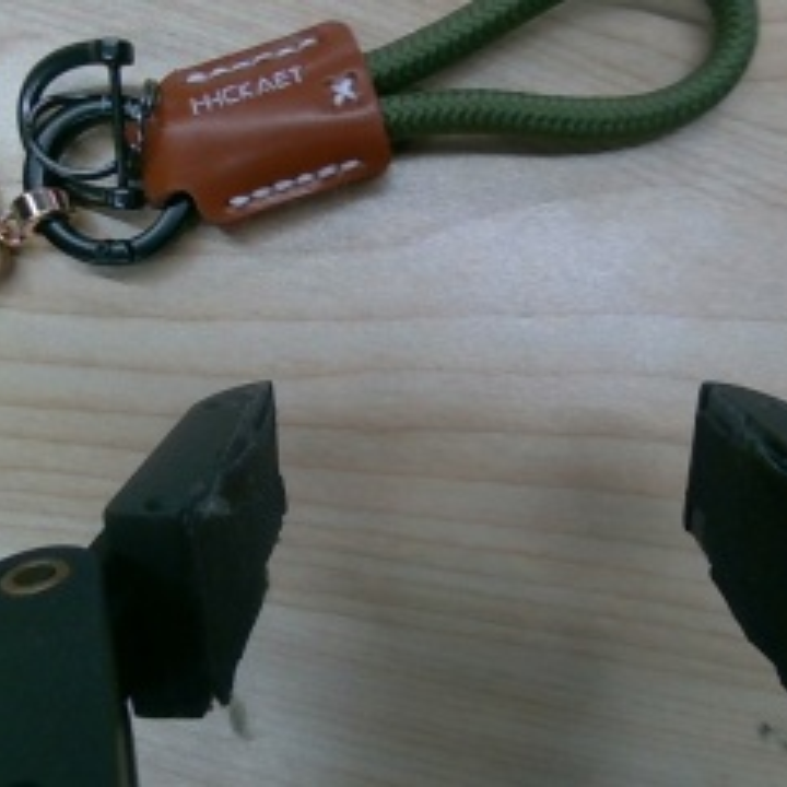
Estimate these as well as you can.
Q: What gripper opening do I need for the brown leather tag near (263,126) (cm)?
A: 2.4
